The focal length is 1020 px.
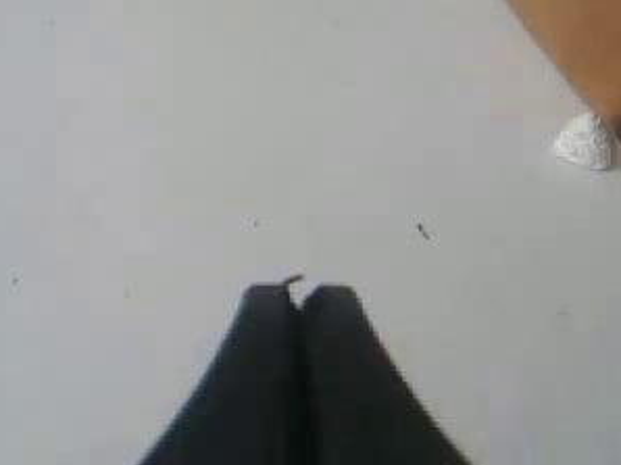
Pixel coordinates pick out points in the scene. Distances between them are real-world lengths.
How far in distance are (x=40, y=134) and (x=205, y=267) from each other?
101 mm

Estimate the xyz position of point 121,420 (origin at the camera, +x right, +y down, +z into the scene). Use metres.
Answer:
(-0.053, 0.052, 0.298)

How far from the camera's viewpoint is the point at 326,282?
1.064 ft

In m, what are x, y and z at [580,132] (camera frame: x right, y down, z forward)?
(0.092, -0.034, 0.350)

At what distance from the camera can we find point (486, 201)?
0.340 meters

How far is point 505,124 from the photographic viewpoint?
0.365m

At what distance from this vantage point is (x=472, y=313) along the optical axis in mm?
311

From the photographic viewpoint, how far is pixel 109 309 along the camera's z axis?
32.6 cm

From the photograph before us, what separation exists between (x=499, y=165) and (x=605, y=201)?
3.7 centimetres

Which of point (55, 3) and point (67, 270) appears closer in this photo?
point (67, 270)

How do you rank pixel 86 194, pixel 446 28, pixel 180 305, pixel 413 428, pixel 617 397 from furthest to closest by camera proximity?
pixel 446 28 → pixel 86 194 → pixel 180 305 → pixel 617 397 → pixel 413 428

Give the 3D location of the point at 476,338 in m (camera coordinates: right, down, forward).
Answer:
(0.048, 0.030, 0.304)

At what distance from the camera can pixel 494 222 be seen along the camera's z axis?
0.334m

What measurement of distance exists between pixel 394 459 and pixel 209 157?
29.2 cm

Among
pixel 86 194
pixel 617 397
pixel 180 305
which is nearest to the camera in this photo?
pixel 617 397

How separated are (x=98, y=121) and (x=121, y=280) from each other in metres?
0.082

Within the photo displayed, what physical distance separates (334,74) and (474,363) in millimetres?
141

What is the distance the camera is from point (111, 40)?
1.392 ft

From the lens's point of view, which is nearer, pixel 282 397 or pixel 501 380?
pixel 282 397

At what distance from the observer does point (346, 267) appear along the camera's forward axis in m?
0.327

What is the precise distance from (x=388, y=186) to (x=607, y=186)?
0.071m

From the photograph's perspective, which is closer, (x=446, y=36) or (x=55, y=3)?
(x=446, y=36)

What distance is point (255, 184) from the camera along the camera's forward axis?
14.05 inches
